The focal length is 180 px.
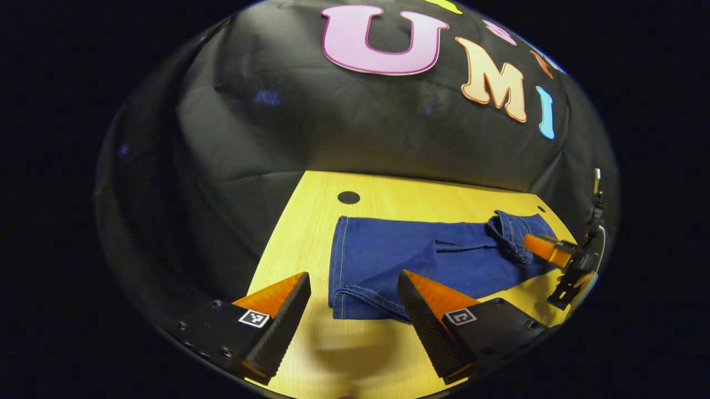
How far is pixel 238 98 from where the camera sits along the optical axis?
12.71 inches

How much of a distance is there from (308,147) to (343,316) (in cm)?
47.1

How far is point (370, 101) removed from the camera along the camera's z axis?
0.38 meters

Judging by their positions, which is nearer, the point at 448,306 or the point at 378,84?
the point at 448,306

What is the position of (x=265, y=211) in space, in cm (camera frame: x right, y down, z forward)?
(-35.0, 3.0, 62.0)

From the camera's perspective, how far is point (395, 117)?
0.42m

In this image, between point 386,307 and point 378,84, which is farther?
point 378,84

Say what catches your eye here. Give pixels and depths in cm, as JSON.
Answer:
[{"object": "cuffs", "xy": [344, 299], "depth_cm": 21.7}, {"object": "yellow wooden table", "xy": [310, 221], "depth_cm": 37.6}]

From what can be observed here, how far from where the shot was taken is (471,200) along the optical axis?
0.52 m

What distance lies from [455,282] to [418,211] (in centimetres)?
23.6

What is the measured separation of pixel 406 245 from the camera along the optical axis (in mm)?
342

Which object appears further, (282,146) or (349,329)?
(282,146)

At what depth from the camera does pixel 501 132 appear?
0.41m

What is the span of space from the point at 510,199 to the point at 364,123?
2.127 ft

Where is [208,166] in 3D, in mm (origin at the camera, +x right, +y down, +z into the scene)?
(-507, -146, 443)

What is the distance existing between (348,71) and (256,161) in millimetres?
400

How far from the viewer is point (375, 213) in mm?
426

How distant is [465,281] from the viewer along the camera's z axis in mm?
256
